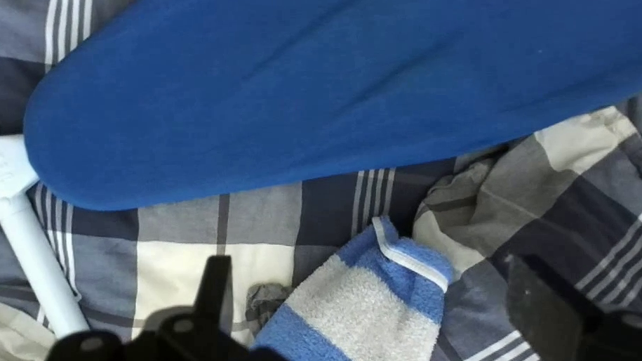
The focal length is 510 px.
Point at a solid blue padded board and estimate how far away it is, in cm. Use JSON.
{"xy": [292, 66], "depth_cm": 43.9}
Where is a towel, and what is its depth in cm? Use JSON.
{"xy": [352, 327], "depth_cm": 42.8}
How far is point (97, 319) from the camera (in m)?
0.478
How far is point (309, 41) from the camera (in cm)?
44.0
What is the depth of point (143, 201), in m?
0.437
